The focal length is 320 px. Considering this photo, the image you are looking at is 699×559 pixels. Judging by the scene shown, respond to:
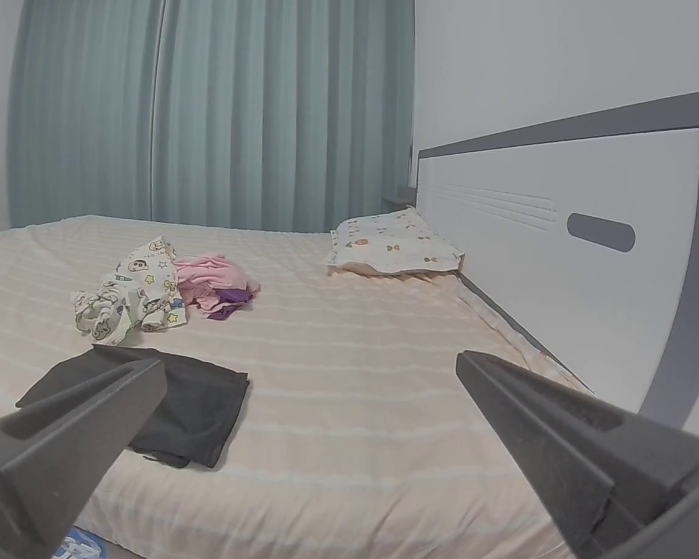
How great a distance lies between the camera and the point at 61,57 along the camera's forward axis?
4.631 ft

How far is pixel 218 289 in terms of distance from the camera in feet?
2.337

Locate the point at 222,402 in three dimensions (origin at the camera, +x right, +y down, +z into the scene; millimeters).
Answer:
(-168, 175, 418)

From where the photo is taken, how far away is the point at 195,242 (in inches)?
50.15

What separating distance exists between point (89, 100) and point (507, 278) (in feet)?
8.747

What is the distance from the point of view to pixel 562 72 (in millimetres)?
486

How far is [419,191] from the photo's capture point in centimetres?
152.6

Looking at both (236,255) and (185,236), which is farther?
(185,236)

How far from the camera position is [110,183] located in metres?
1.784

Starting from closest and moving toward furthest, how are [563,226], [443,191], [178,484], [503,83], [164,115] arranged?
[178,484]
[563,226]
[503,83]
[443,191]
[164,115]

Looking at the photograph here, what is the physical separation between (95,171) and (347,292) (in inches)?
83.77

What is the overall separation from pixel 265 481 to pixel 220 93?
201.8 centimetres

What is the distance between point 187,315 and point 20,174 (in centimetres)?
269.0

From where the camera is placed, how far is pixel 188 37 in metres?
1.488

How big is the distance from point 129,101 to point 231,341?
204.6cm

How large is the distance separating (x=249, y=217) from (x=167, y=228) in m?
0.549

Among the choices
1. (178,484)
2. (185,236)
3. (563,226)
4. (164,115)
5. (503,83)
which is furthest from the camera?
(164,115)

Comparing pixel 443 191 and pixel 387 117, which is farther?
pixel 387 117

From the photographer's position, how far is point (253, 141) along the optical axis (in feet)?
5.771

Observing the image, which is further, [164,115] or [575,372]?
[164,115]

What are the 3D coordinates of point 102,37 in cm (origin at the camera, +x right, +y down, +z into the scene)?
(-175.4, -165.5, 140.7)

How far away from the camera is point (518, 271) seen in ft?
2.281

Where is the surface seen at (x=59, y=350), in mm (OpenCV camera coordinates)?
(-518, 162, 449)
